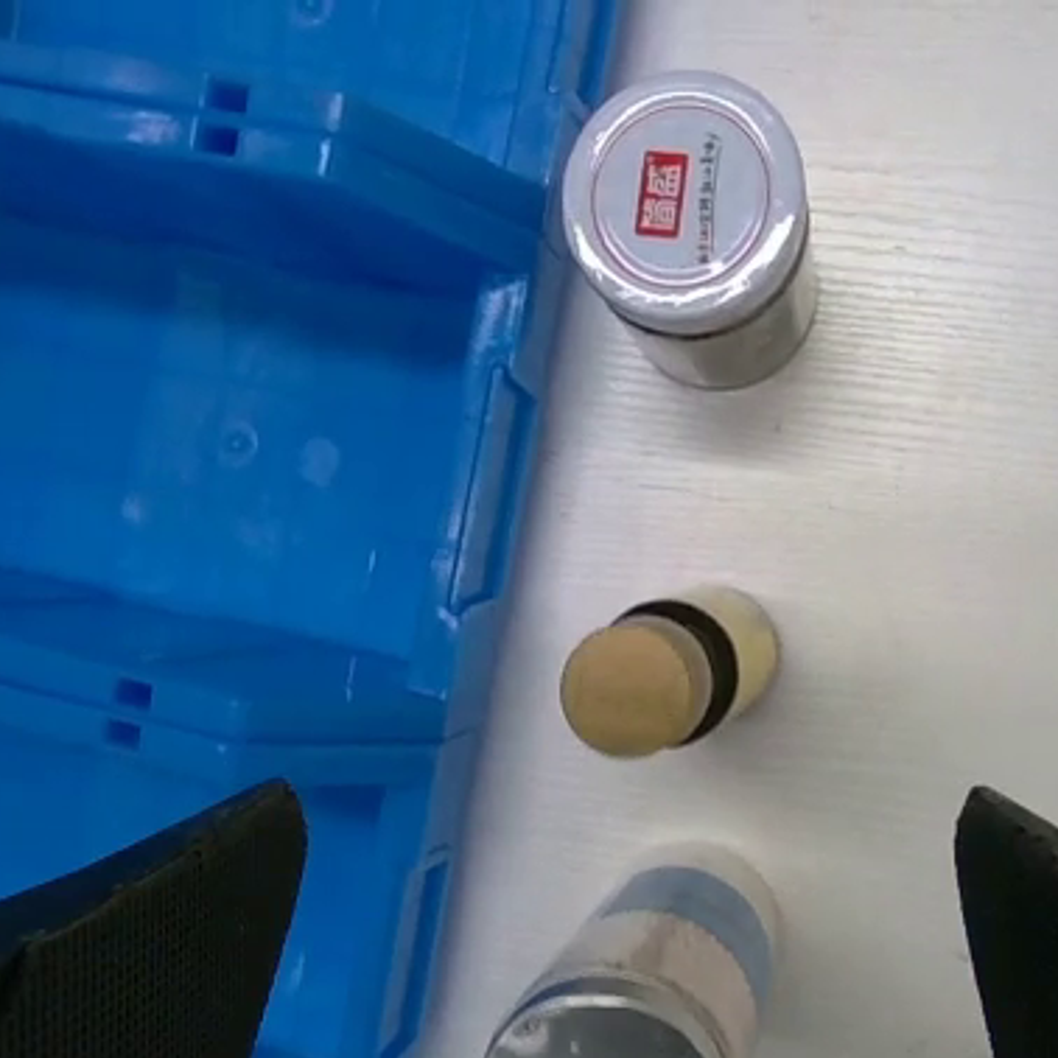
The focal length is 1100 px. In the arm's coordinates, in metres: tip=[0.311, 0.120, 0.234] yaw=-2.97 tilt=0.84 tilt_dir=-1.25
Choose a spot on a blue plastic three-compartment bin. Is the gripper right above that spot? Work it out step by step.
Blue plastic three-compartment bin: pixel (172, 292)
Where the gripper would land: (723, 733)
Offset right in the image ≈ -0.211 m
Offset up in the image ≈ 0.141 m
Image right, in the arm's axes = (cos(yaw), sin(yaw)) = (cos(-2.97), sin(-2.97)) = (-0.985, -0.171)
Image up, in the arm's axes = (-sin(yaw), cos(yaw)) = (0.171, -0.985)
Move = offset right * image right + offset up * image up = -0.211 * (-0.985, -0.171) + 0.141 * (0.171, -0.985) = (0.232, -0.103) m
Target = tip + move = (0.311, 0.120) + (0.232, -0.103) = (0.543, 0.017) m
Distance to move = sqrt(0.232^2 + (-0.103)^2) = 0.254 m
Lined up (within 0.02 m)? 0.254 >= 0.02, so no
